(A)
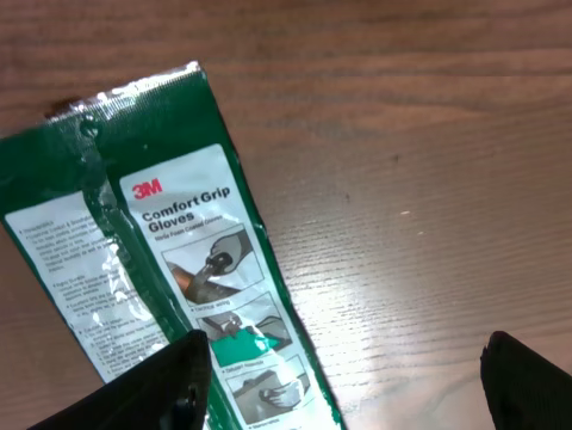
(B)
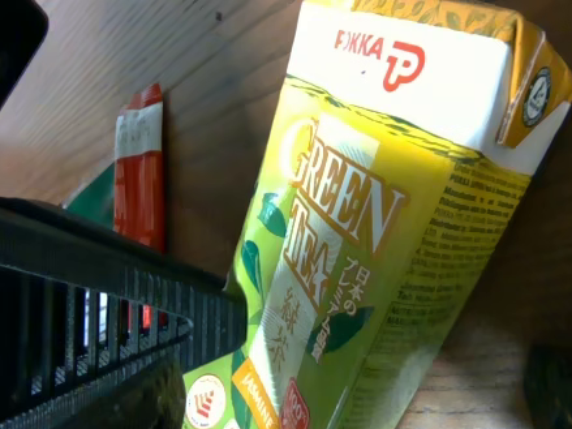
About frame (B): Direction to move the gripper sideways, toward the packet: right.
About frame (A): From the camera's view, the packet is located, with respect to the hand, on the left.
